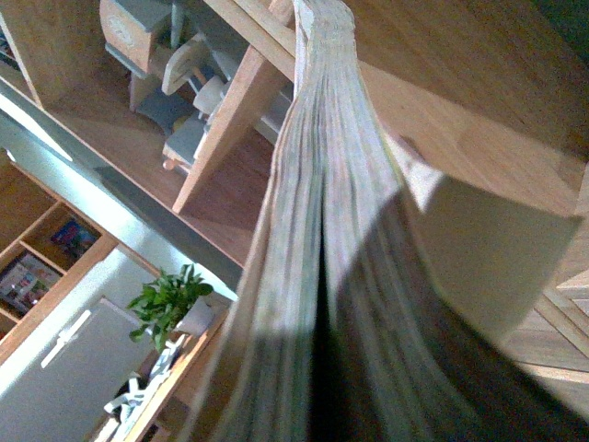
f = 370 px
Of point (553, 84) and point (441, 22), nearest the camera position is point (441, 22).
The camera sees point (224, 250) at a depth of 864 mm.
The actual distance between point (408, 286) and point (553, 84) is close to 490 mm.
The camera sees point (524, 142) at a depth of 367 mm.
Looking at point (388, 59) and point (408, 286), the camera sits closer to point (408, 286).
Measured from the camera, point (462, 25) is 363 mm away.
